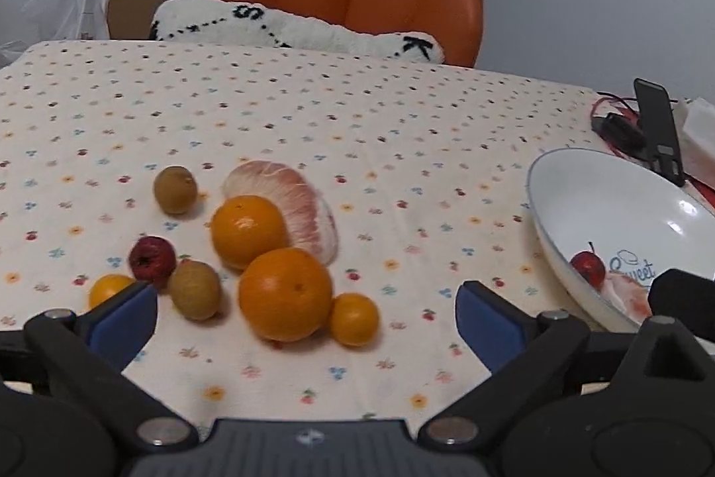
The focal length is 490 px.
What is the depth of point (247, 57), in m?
0.485
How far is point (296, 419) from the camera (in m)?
0.185
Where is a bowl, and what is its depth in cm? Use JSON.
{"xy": [643, 224], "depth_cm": 32.3}
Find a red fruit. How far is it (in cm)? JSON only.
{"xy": [153, 260], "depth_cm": 22.1}
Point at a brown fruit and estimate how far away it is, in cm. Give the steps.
Location: (175, 191)
Opposite edges: (164, 168), (186, 211)
Apparent span = sqrt((186 - 164)**2 + (211 - 168)**2) = 48 px
Physical span ~ 2.7 cm
Depth = focal length * physical span / apparent span = 490 * 2.7 / 48 = 27.6 cm
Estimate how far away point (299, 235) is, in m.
0.259
